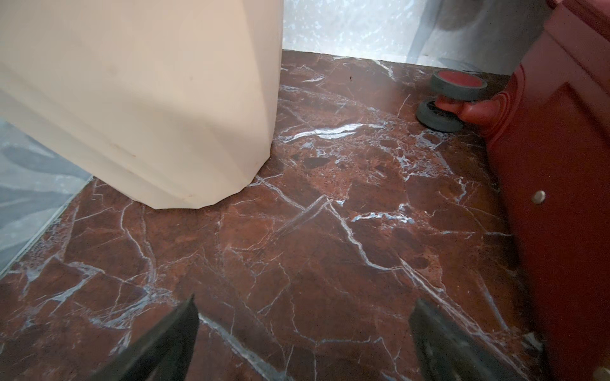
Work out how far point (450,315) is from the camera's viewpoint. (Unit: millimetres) 148 millimetres
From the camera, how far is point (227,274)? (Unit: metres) 0.16 metres
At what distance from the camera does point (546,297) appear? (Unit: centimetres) 14 centimetres
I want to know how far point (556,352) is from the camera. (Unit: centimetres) 13 centimetres
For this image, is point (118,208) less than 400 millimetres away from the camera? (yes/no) Yes
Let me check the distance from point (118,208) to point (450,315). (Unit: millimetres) 274 millimetres
